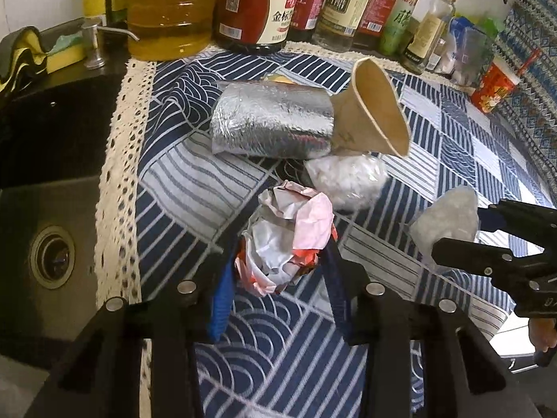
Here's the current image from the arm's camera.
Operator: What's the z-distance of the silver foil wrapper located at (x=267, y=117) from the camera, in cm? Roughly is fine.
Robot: Somewhere near 16 centimeters.
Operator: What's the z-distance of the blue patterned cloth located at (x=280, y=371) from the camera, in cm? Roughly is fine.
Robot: Somewhere near 11 centimeters.
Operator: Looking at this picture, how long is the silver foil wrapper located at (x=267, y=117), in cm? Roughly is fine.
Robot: 8 centimeters end to end.
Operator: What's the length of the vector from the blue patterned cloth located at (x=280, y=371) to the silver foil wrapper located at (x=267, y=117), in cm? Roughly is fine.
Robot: Roughly 16 centimeters in a straight line.
